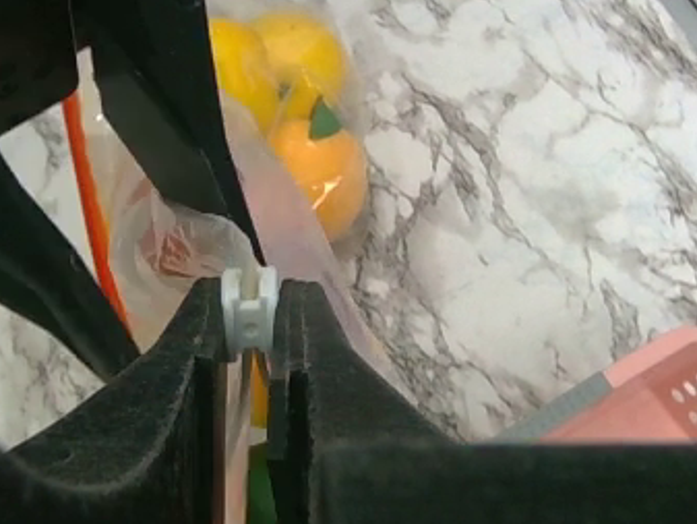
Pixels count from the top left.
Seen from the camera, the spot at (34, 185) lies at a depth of 550mm.
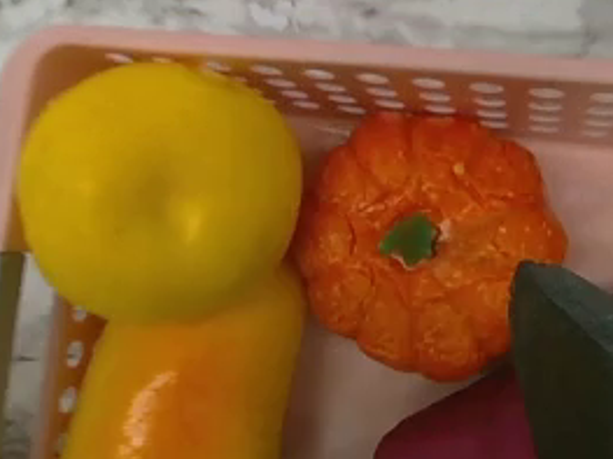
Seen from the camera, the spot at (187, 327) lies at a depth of 268mm.
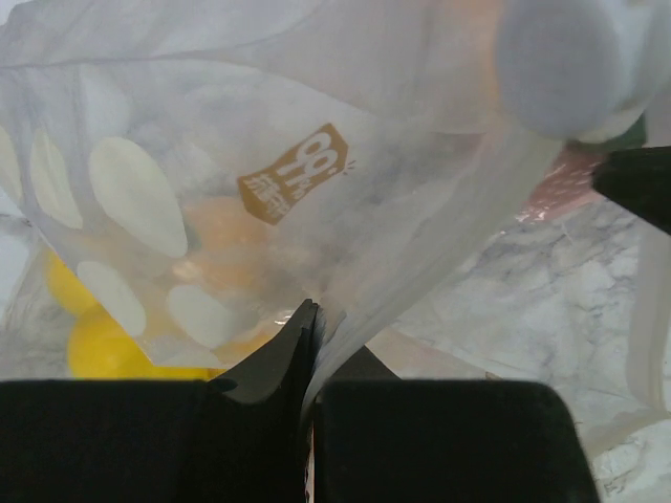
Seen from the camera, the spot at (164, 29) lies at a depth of 308mm.
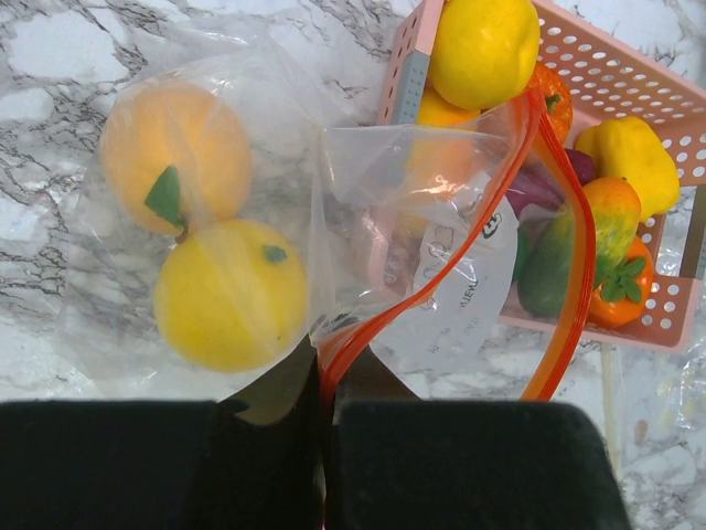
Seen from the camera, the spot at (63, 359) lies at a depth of 264mm.
